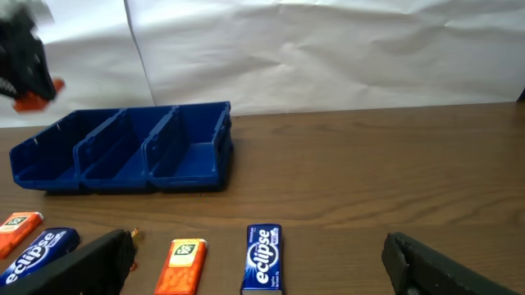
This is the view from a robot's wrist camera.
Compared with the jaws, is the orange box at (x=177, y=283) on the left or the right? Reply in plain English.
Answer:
Going by the photo, left.
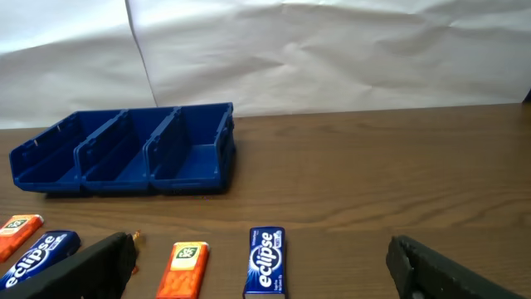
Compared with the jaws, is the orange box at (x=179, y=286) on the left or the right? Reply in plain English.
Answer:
Going by the photo, left.
